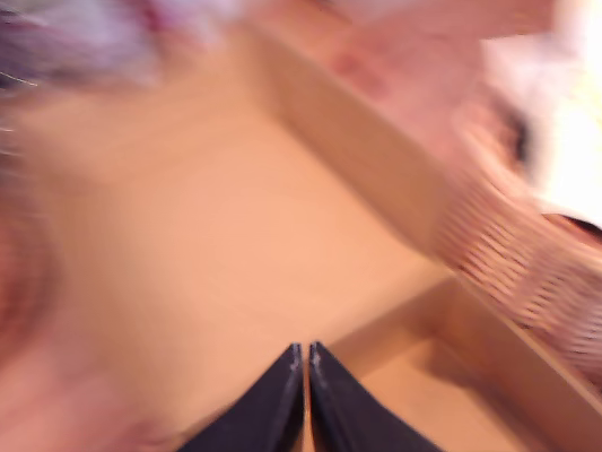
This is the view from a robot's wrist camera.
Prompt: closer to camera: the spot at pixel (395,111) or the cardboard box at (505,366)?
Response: The cardboard box at (505,366).

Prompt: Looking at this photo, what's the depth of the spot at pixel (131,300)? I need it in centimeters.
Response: 30.9cm.

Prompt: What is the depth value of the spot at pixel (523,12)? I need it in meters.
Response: 0.635m.

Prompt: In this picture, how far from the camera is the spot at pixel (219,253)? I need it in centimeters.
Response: 33.2cm.

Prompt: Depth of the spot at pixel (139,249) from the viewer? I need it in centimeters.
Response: 33.5cm.

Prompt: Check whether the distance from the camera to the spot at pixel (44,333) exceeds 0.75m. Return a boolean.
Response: False

